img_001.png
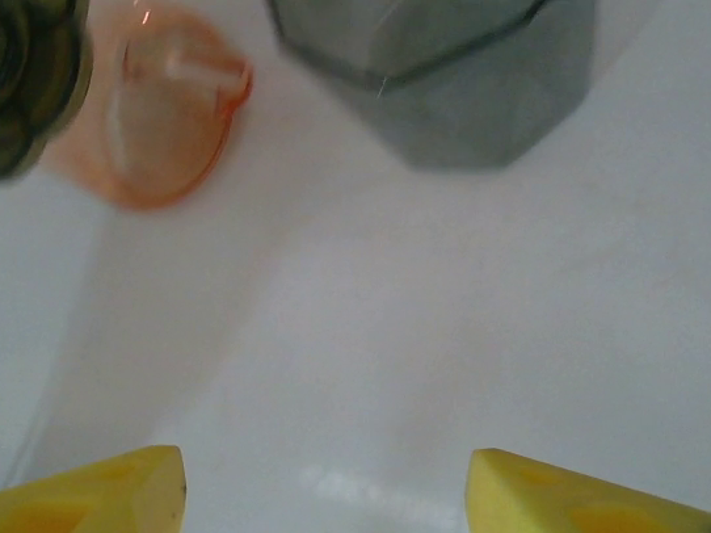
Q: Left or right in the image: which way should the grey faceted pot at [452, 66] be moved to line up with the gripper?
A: left
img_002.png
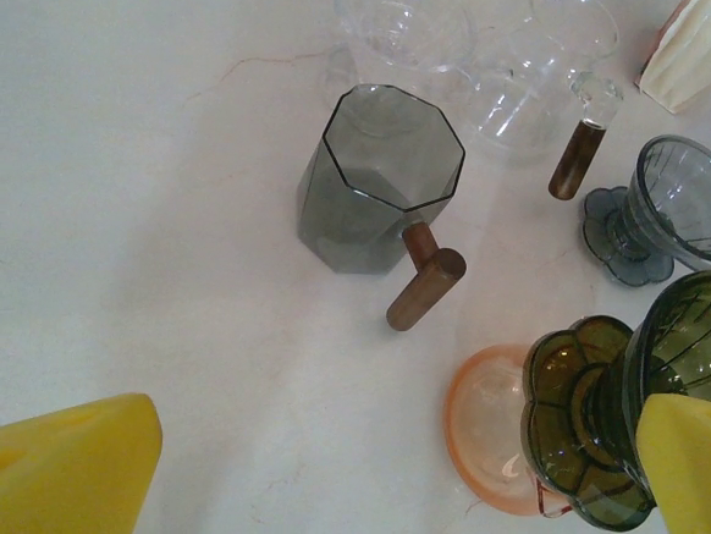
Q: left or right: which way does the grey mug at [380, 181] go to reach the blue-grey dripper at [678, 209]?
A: right
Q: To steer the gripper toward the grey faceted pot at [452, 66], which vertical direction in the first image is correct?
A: up
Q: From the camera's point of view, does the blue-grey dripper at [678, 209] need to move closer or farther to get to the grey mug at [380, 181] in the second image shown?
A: closer
